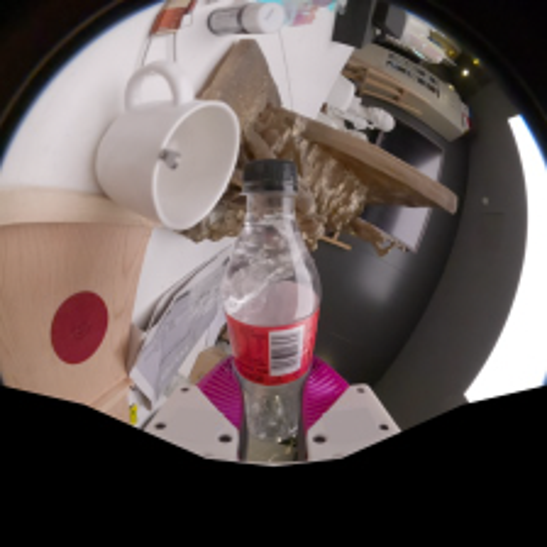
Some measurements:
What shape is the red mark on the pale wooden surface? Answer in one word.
Round

What's the distance from my viewpoint to the white cup at x=167, y=159 (inches)? Answer in a sentence.
I'd estimate 3.1 inches.

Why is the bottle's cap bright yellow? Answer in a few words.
It isn't; the cap is black.

camera to the point at x=128, y=230 distance pls
Use inches. Answer in a sentence.
The camera is 6.9 inches from the point at x=128, y=230.

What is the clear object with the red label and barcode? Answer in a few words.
A plastic bottle

